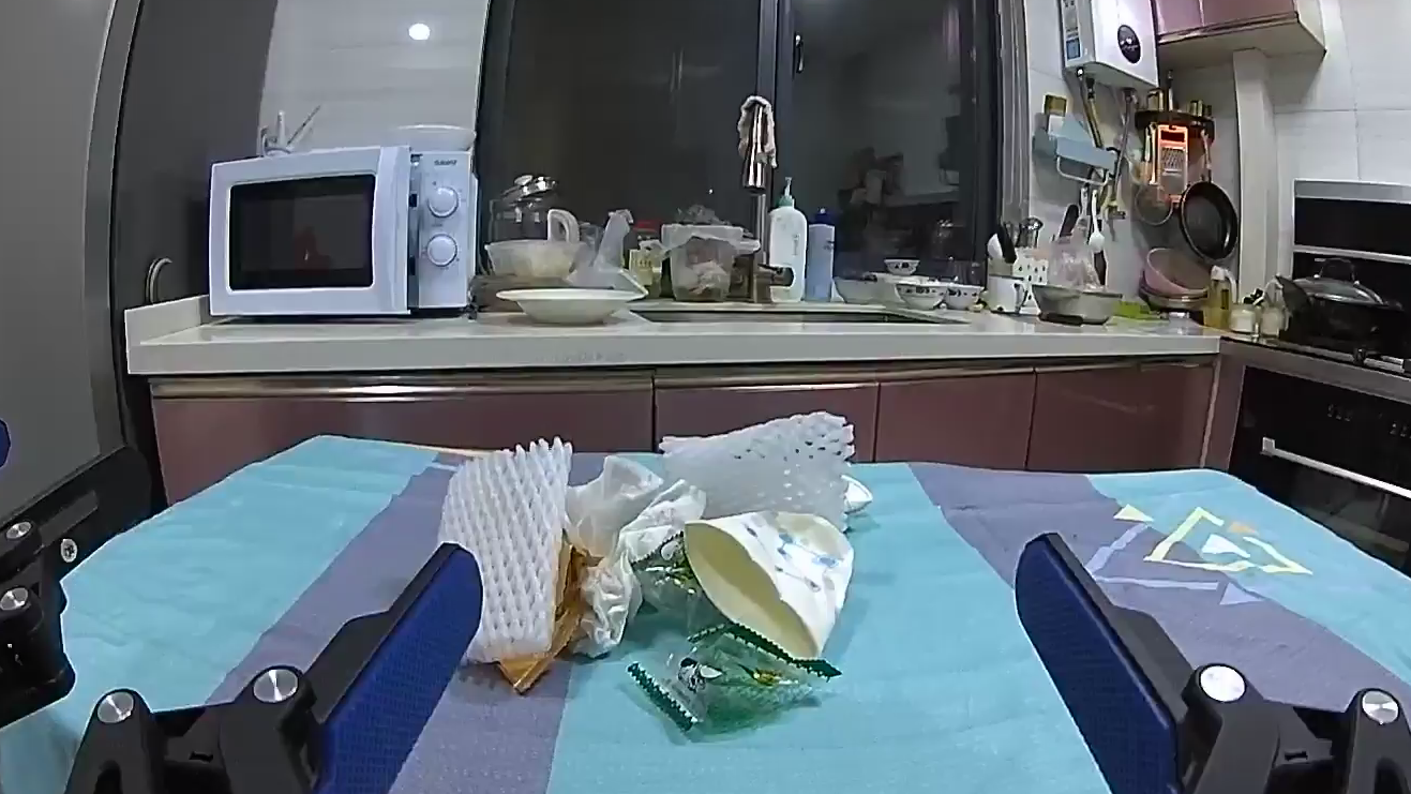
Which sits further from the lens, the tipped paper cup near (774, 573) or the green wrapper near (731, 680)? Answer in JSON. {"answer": "tipped paper cup"}
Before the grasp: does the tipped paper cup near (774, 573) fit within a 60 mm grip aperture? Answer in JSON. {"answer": false}
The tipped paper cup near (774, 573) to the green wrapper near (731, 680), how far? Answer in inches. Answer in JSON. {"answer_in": 2.3}
